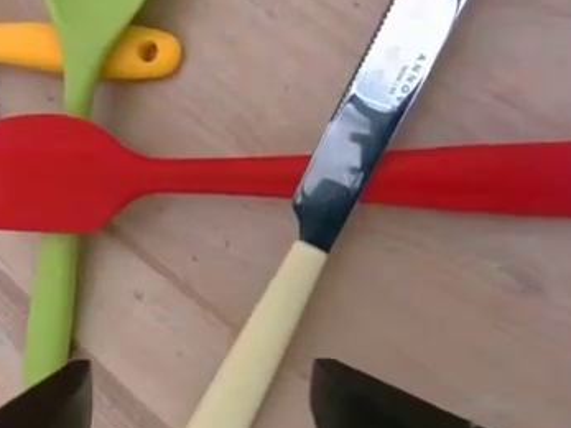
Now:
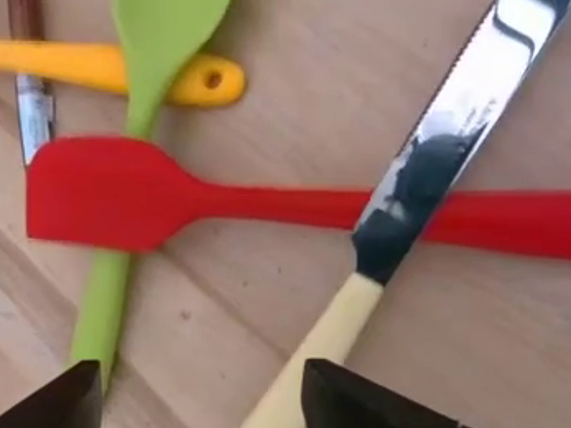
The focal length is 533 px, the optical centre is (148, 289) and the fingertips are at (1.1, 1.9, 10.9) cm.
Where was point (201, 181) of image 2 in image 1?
[143, 157]
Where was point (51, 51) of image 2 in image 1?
out of view
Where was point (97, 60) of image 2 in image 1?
[31, 38]
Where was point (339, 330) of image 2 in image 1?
[287, 300]
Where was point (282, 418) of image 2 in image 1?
[239, 394]
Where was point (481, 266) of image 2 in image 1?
[422, 225]
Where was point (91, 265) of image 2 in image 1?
[39, 251]
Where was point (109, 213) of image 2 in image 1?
[51, 195]
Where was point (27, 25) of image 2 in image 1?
out of view
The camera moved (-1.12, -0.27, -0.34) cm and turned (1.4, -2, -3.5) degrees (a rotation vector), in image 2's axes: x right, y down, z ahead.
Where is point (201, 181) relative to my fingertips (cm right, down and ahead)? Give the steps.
Match in image 1: (143, 157)
Lens distortion: small
With the camera's turn undone = (143, 157) rotated by (-1.4, 2, 3.5) degrees = (169, 171)
Parallax in x = 169 - 201 = -32 px
Pixels from centre = 169 - 148 = 21 px
Depth = (focal length * move right - pixels from centre * move ahead) / parallax = (533 * (-1.12) - 21 * (-0.34)) / (-32) = (-596.96 - (-7.14)) / (-32) = -589.82 / (-32) = 18.4 cm
Right of the camera = (x - centre x) * depth / focal length = (201 - 148) * 18.4 / 533 = 1.8 cm
Down from the camera = (y - centre y) * depth / focal length = (181 - 289) * 18.4 / 533 = -3.7 cm
Offset = (right, down, depth) - fingertips = (1.8, -3.7, 18.4) - (1.1, 1.9, 10.9) = (0.7, -5.6, 7.5) cm
Is that point where the fingertips would close? no
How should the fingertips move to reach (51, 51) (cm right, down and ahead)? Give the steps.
Match in image 1: out of view, so can't triangulate
Depth ≈ 20.6 cm
Right of the camera = (x - centre x) * depth / focal length = (51 - 148) * 20.6 / 533 = -3.7 cm
Down from the camera = (y - centre y) * depth / focal length = (51 - 289) * 20.6 / 533 = -9.2 cm
Offset = (right, down, depth) - fingertips = (-3.7, -9.2, 20.6) - (1.1, 1.9, 10.9) = (-4.8, -11.1, 9.7) cm
Is that point where the fingertips would close? no
